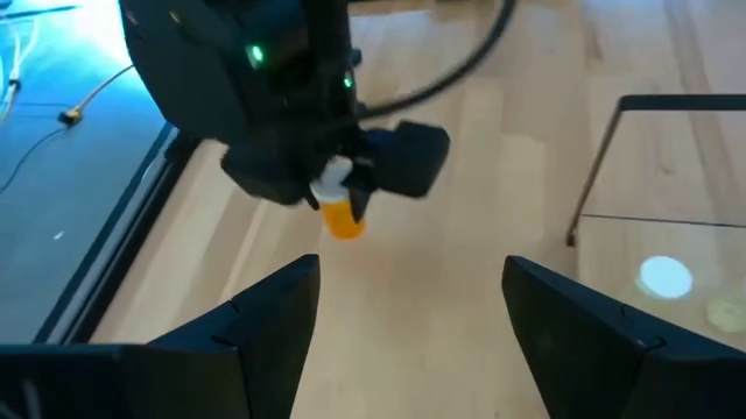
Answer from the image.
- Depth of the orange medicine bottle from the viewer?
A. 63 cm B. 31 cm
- B.
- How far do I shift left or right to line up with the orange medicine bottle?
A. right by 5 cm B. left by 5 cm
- B.
